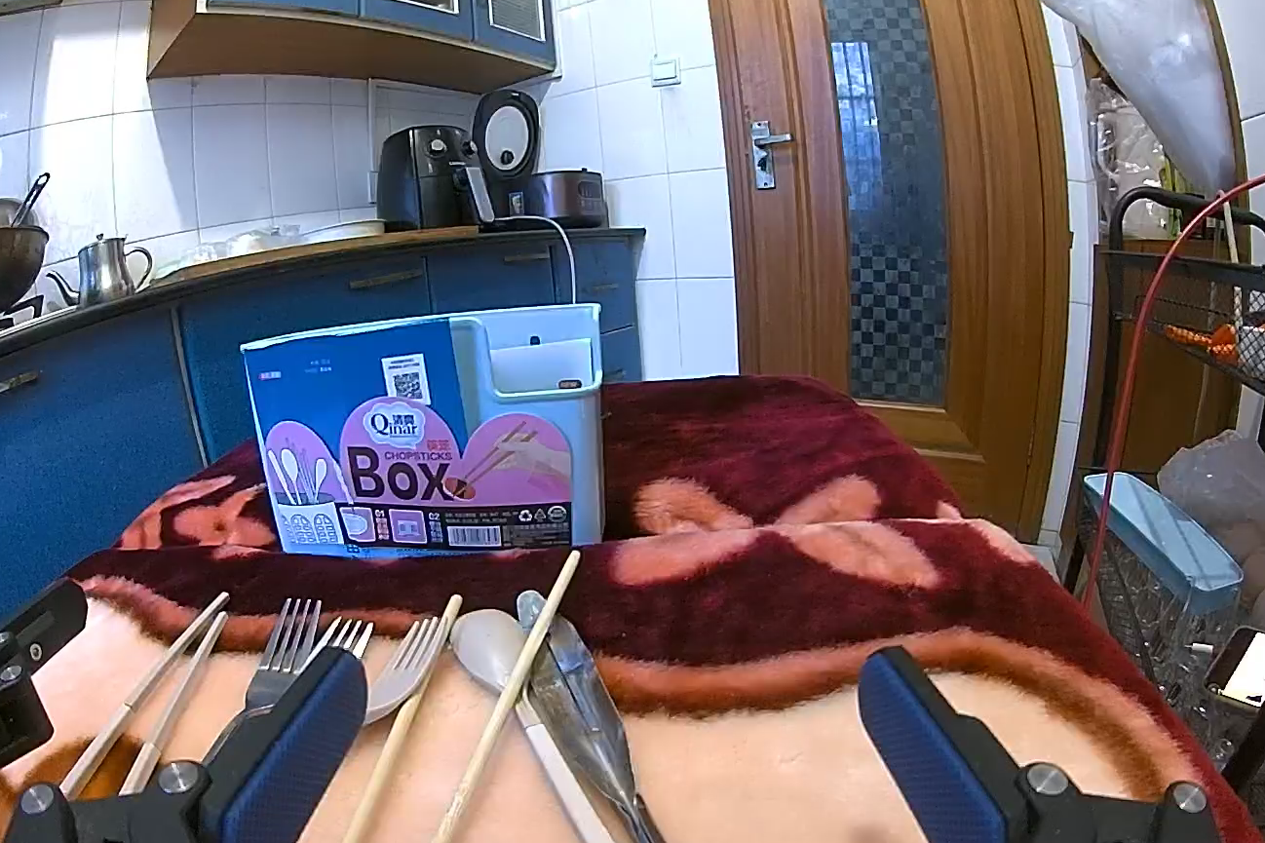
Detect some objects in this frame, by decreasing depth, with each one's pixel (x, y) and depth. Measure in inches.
1. black air fryer: [429, 176], 45.5 in
2. metal fork: [402, 675], 7.5 in
3. wooden chopstick: [147, 759], 5.8 in

